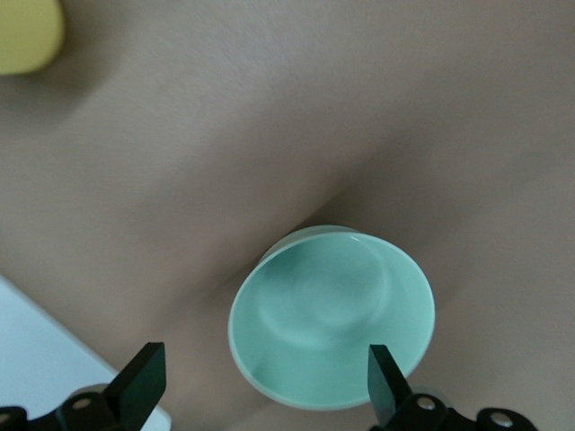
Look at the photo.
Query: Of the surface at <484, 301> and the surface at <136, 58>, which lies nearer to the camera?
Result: The surface at <136, 58>.
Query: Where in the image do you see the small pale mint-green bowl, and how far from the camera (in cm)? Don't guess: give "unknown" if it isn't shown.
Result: <331, 314>, 24.0 centimetres
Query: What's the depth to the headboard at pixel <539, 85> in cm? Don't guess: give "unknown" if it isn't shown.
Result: unknown
